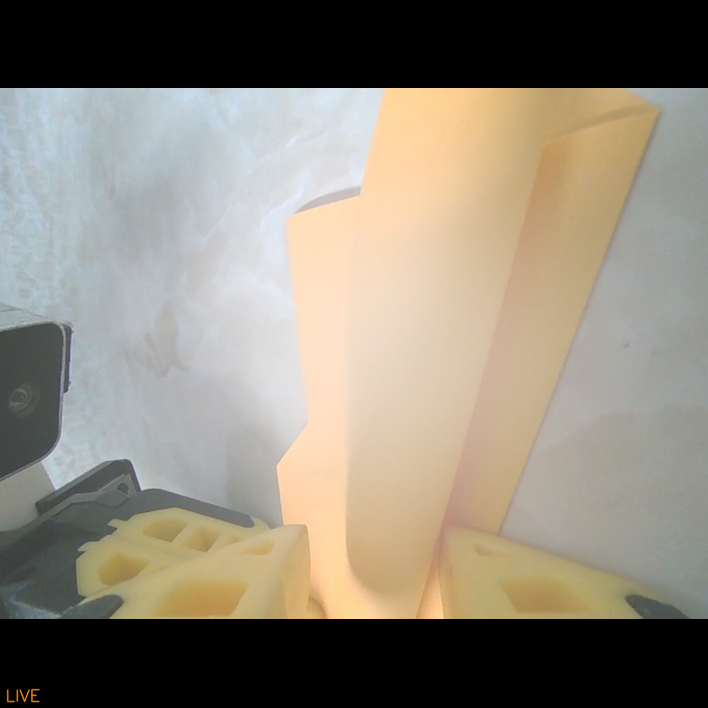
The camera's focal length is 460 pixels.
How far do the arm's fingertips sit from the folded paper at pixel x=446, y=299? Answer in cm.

5.3 cm

